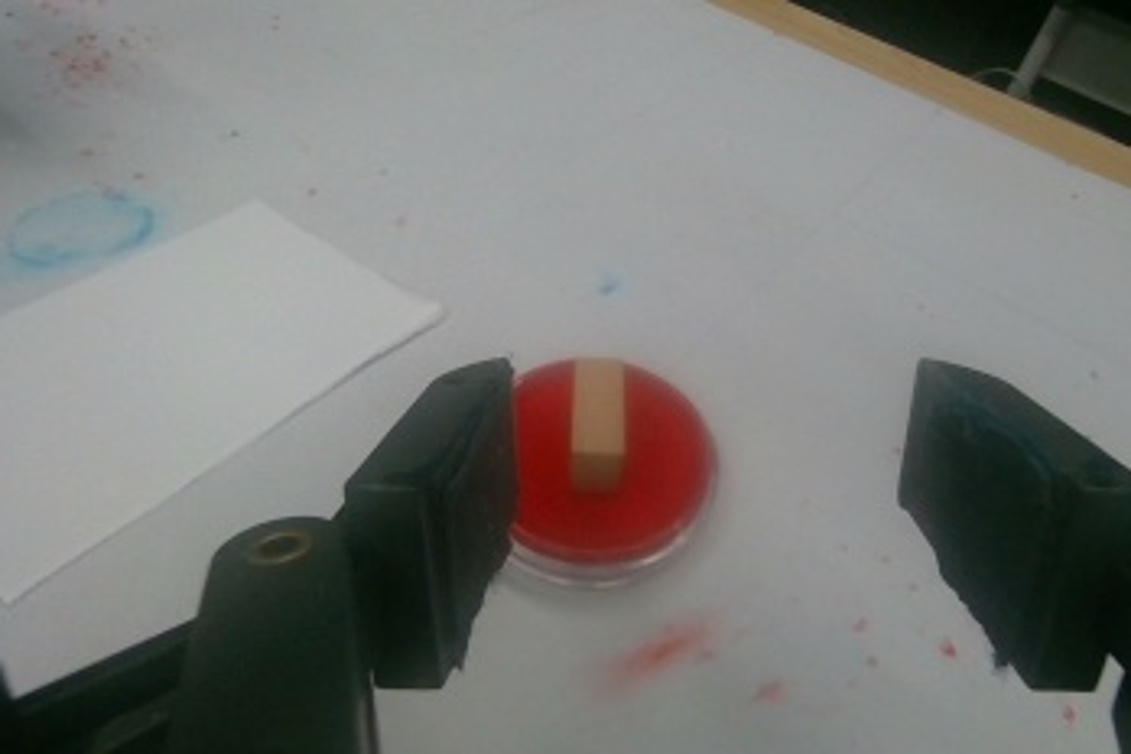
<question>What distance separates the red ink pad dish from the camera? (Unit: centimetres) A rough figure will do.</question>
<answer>Approximately 22 centimetres.</answer>
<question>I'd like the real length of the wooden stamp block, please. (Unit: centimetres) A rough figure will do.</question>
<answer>4 centimetres end to end.</answer>
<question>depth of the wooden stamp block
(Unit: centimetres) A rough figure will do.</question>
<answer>About 20 centimetres from the camera.</answer>
